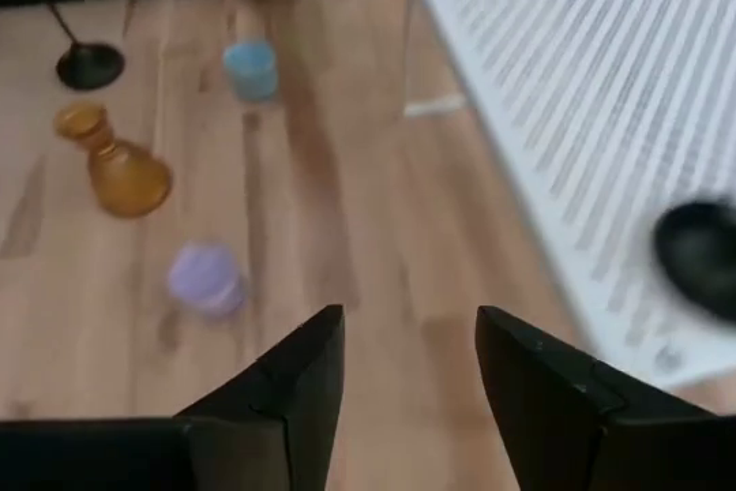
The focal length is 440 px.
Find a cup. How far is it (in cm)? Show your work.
Position in the image: (248, 56)
Edges: (245, 41), (257, 101)
Span in pixels = sqrt((257 - 245)^2 + (101 - 41)^2) = 61 px
Actual span ≈ 6.0 cm
Distance from the camera = focal length * actual span / span in pixels = 440 * 6.0 / 61 = 43.3 cm
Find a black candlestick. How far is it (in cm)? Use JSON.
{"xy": [729, 259], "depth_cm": 19.3}
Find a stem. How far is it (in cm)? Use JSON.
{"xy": [70, 34], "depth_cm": 50.7}
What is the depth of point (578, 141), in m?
0.24
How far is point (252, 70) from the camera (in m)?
0.44
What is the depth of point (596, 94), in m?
0.26
